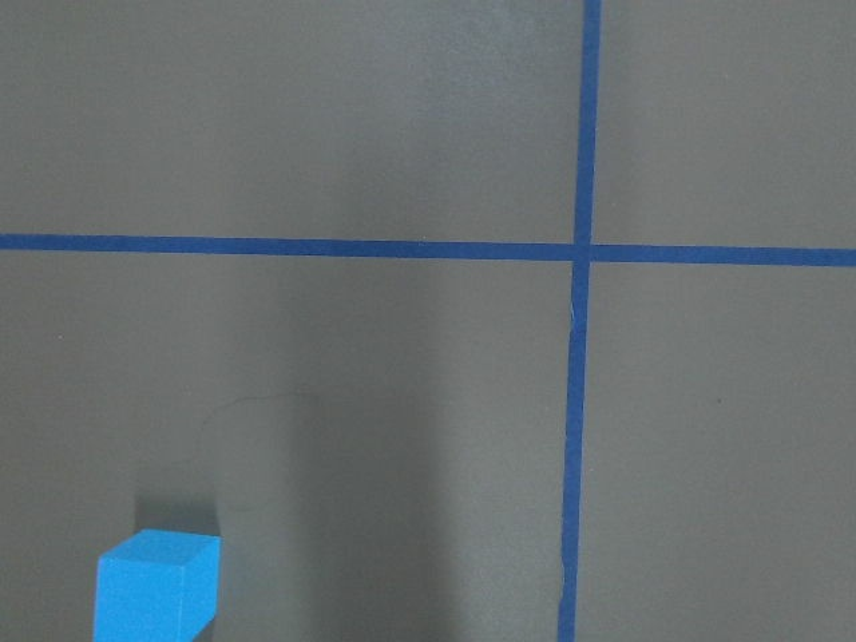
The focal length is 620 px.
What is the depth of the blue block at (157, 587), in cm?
35.0
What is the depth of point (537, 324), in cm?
37.7
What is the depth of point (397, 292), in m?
0.380
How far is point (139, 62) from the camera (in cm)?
38.7
